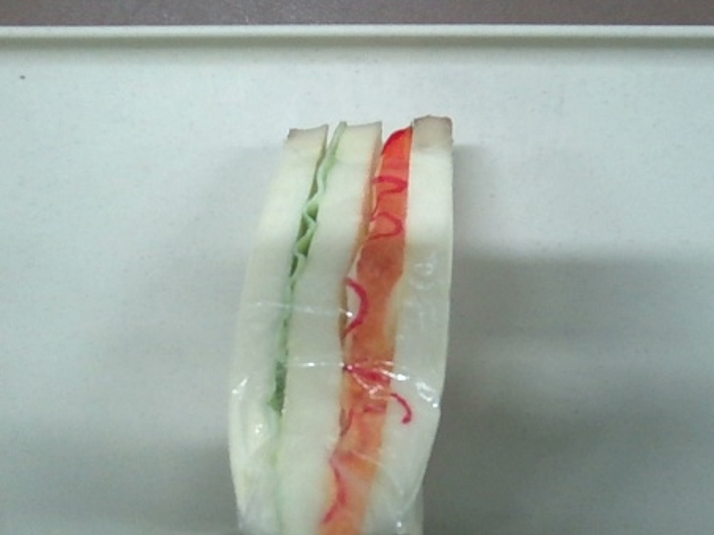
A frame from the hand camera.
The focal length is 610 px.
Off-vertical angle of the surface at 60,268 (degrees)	90°
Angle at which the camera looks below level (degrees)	80°
